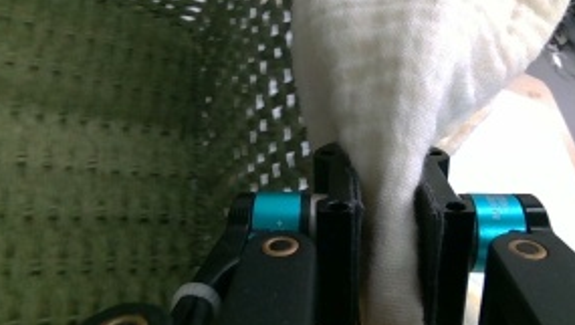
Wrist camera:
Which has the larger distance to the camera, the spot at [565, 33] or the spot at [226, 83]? the spot at [565, 33]
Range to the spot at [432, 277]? about 8.4 centimetres
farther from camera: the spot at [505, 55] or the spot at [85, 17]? the spot at [85, 17]
